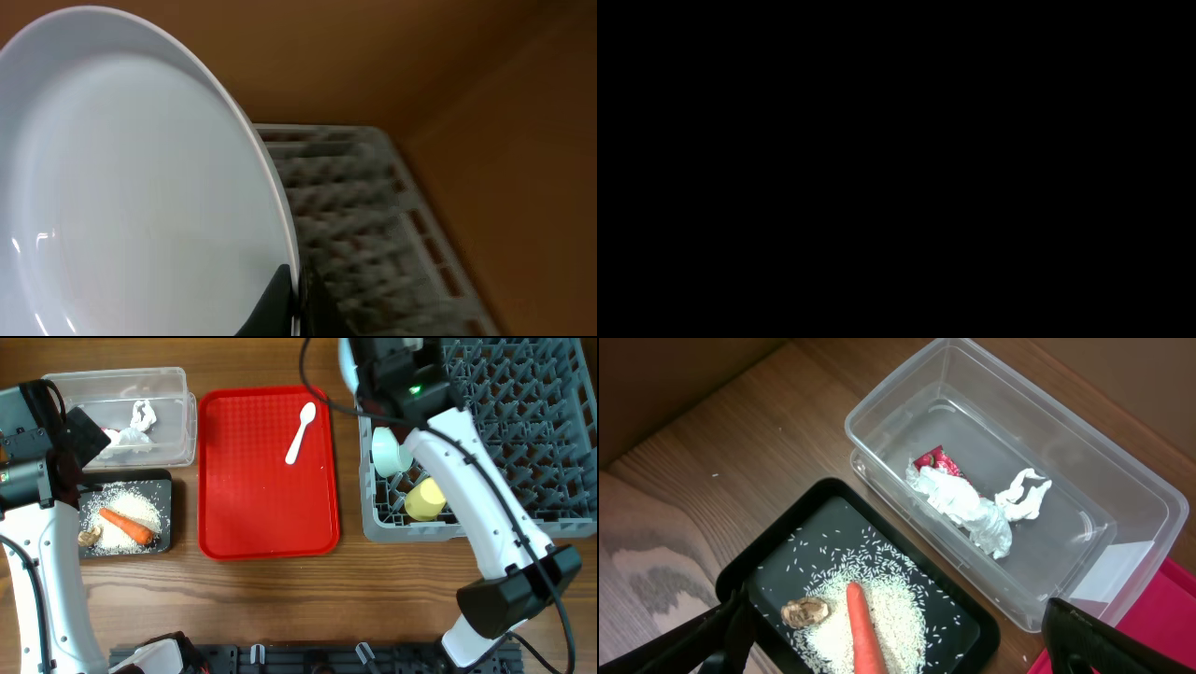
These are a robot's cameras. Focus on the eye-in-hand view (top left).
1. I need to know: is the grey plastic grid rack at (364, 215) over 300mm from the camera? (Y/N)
Y
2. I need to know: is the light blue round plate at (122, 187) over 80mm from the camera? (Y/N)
Y
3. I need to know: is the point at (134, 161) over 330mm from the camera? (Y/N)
N
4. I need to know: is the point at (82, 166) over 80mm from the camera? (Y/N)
Y
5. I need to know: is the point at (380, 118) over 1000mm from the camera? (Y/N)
N
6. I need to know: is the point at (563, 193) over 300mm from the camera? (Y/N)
Y
